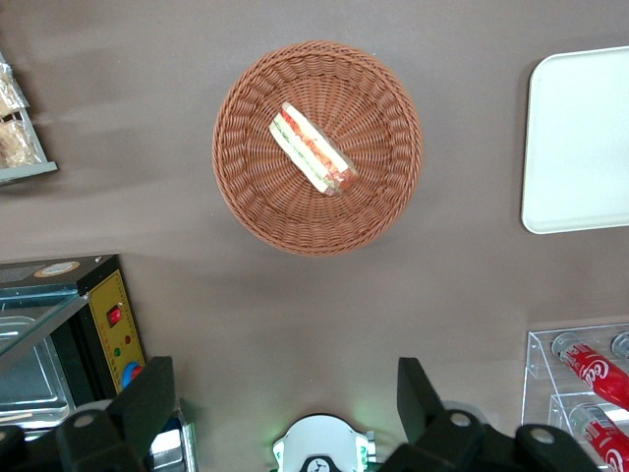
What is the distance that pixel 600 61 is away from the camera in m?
0.543

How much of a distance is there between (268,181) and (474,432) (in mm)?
523

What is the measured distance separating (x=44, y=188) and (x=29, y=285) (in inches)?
6.60

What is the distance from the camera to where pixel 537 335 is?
68.1cm

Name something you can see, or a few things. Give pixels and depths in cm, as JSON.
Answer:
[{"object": "basket", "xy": [247, 188], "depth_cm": 58.2}]

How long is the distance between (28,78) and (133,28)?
0.175 metres

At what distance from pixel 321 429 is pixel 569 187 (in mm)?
590

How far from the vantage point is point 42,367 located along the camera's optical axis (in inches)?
21.29

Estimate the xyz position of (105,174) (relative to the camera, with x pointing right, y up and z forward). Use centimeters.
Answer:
(-33.4, 10.5, 59.9)

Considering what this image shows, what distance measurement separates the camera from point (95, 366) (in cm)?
55.1

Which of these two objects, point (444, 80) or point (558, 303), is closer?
point (444, 80)

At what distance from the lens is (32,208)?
2.021ft

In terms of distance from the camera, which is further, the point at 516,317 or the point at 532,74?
the point at 516,317

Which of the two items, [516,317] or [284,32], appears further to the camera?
[516,317]

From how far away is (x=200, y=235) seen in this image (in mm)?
629

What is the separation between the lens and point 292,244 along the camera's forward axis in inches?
22.90

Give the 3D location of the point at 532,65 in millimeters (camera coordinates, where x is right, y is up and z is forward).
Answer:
(311, 254, 548)

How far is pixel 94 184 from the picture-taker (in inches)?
23.76
